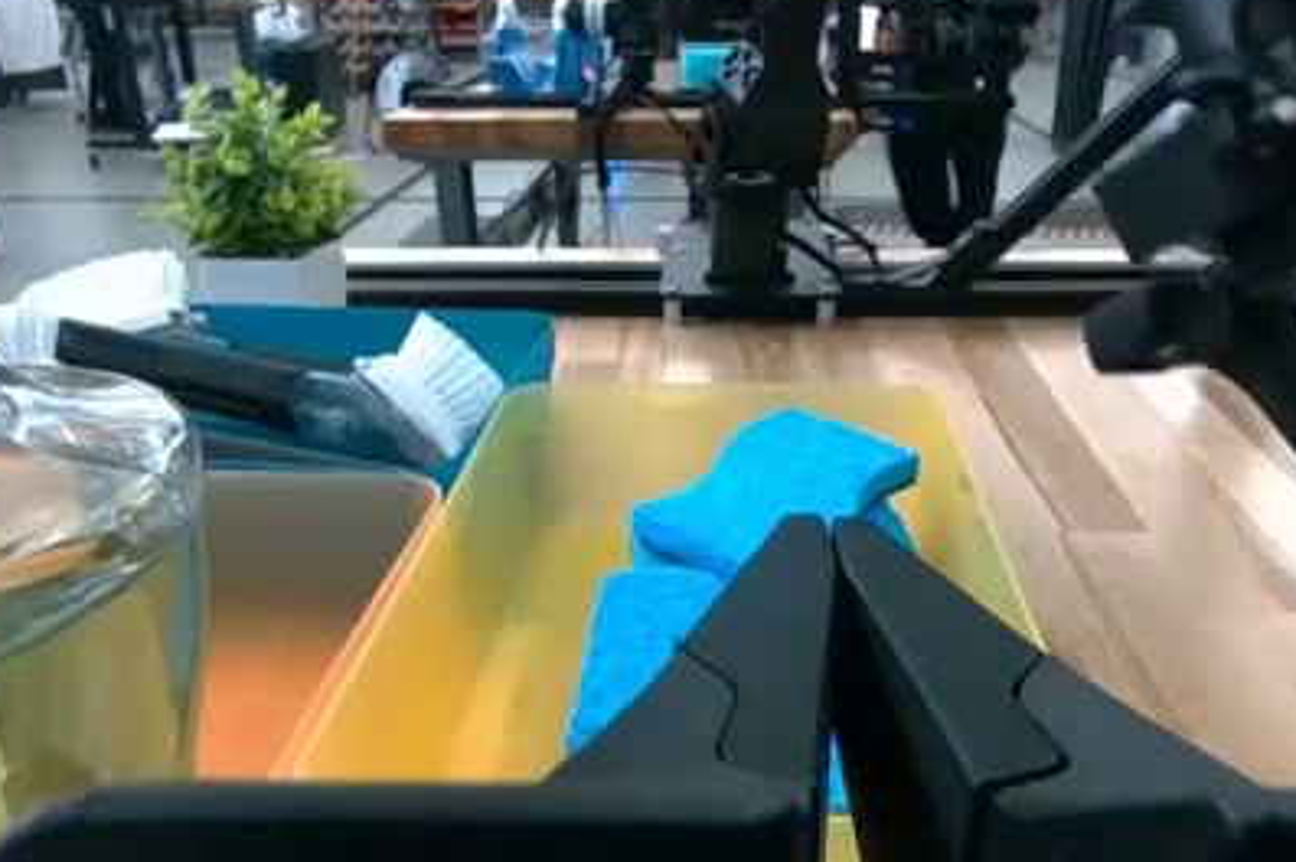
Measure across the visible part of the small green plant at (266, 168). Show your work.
Physical size ≈ 9.9 cm
Opposite edges: (233, 255), (286, 118)
Size in the image = sqrt((286 - 233)^2 + (255 - 118)^2) = 147 px
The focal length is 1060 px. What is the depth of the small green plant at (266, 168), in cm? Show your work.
Distance = focal length * physical size / size in the image = 1060 * 9.9 / 147 = 71.4 cm
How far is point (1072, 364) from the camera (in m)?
0.704
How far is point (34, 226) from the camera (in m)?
3.305
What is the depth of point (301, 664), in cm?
39.8
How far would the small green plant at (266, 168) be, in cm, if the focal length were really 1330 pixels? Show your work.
Distance = focal length * physical size / size in the image = 1330 * 9.9 / 147 = 89.6 cm
